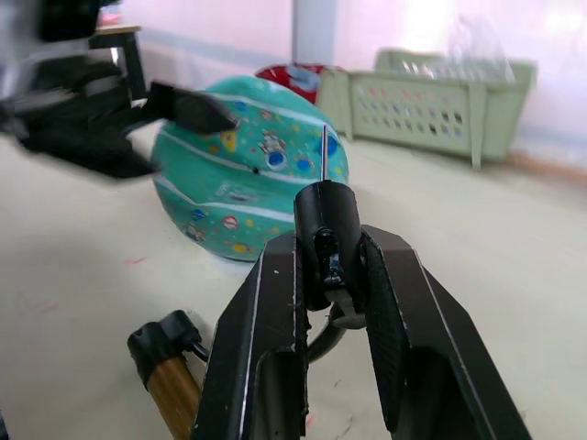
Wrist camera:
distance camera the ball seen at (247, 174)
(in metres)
0.320 m
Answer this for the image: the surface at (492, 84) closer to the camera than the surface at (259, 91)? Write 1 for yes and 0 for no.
0
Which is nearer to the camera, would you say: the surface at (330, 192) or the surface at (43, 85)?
the surface at (330, 192)
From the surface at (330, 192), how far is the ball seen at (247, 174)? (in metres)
0.229 m
